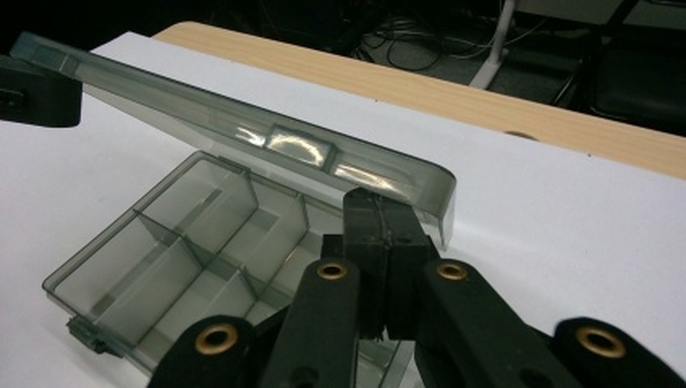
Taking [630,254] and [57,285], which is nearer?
[57,285]

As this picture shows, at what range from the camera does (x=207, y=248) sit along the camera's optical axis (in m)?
0.247

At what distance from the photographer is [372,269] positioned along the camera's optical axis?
0.072 m

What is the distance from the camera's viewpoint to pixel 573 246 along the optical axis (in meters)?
0.245

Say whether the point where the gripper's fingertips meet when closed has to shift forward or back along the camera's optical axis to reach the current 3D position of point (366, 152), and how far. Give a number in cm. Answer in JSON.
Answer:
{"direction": "back", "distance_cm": 2.8}

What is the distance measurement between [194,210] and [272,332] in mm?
245

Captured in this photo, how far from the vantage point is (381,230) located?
0.074m

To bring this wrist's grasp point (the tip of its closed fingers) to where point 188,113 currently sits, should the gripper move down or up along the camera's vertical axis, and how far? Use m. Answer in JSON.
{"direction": "up", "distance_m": 0.033}

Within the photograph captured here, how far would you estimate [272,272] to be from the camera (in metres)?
0.239

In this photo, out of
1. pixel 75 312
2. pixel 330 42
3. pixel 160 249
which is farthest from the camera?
pixel 330 42

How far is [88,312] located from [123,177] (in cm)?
13.2

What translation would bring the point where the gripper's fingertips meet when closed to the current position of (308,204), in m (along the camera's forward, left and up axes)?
(0.128, 0.032, -0.001)

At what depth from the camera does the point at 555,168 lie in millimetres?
292

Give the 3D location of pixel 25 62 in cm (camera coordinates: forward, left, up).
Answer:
(15.0, 13.6, 5.6)

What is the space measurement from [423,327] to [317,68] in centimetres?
43.3

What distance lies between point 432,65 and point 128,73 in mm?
1582

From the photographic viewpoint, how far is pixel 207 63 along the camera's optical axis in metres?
0.441

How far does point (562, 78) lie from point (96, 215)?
167.7 cm

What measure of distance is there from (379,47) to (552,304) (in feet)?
5.418

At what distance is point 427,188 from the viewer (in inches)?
3.21

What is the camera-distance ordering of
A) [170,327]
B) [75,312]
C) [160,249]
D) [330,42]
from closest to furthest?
[75,312]
[170,327]
[160,249]
[330,42]

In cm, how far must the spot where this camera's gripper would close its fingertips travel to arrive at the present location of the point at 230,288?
12.1

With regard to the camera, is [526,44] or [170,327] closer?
[170,327]

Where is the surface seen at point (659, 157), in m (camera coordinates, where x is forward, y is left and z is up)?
(0.325, -0.295, 0.033)

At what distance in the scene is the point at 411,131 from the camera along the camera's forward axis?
33.5cm

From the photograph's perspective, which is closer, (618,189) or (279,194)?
(279,194)

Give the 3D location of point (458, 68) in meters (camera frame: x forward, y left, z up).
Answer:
(1.520, -0.504, 0.541)
